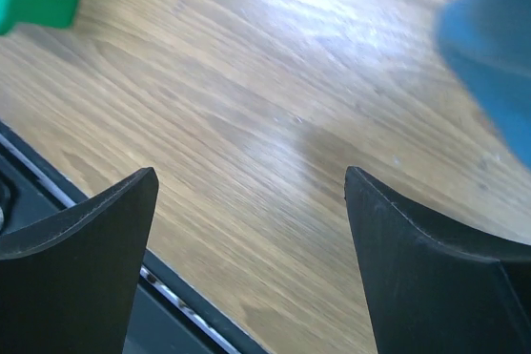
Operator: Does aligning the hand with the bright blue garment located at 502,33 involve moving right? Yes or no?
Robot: Yes
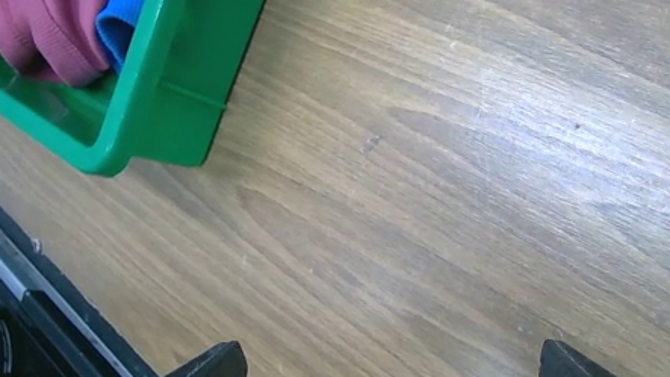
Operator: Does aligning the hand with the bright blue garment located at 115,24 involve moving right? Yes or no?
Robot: No
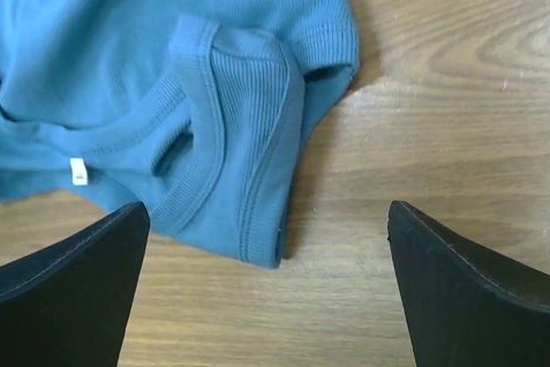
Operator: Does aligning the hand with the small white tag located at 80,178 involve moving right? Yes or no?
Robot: No
